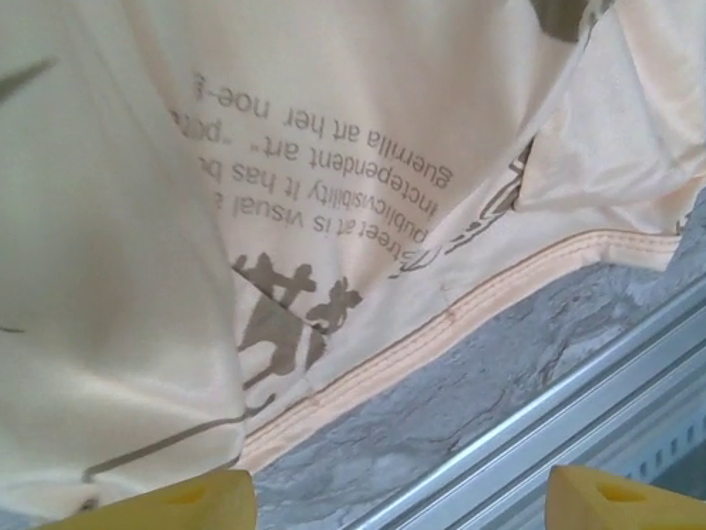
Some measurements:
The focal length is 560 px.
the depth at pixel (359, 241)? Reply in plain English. Roughly 5.8 inches from the viewpoint.
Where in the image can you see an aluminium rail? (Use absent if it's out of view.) (611, 416)
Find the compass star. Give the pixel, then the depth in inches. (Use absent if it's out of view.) absent
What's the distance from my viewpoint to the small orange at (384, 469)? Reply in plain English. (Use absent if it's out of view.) absent
